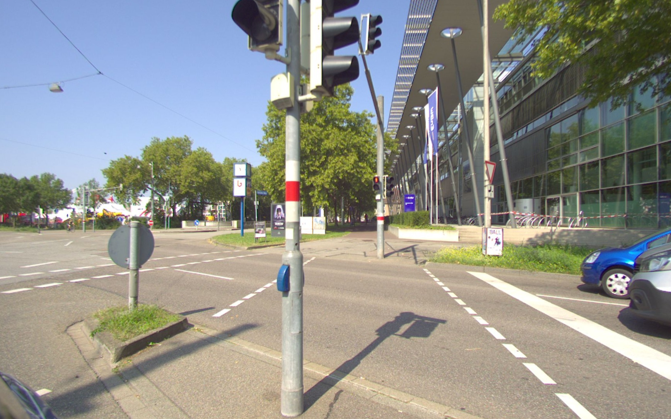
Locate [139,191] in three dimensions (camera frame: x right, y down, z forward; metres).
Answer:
(-34.50, -3.16, 68.62)

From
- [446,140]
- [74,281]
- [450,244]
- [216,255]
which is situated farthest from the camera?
[446,140]

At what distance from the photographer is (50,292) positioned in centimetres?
792

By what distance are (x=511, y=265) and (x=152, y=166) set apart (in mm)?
69705

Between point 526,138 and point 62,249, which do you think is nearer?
point 62,249

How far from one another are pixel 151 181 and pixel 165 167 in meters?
4.00

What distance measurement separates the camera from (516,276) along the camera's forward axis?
10.9 m

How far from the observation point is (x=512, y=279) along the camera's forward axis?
10333 mm

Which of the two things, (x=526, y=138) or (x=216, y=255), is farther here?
(x=526, y=138)

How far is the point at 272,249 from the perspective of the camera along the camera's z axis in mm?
20838

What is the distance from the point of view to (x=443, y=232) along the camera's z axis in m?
24.4

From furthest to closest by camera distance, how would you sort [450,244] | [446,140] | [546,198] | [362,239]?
[446,140] > [546,198] > [362,239] > [450,244]

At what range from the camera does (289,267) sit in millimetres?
12885

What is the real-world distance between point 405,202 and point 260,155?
648 inches

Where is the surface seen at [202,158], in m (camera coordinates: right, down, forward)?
(-25.66, -9.53, 74.90)

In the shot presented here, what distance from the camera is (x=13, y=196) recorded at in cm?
6122

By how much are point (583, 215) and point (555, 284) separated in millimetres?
16245

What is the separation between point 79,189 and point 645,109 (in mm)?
72848

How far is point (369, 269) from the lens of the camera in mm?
12327

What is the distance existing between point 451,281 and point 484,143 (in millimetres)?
5183

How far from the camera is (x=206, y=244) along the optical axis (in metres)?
25.2

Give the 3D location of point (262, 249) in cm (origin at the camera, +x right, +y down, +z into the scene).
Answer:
(-384, 204, 2043)

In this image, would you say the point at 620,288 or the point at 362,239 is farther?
the point at 362,239
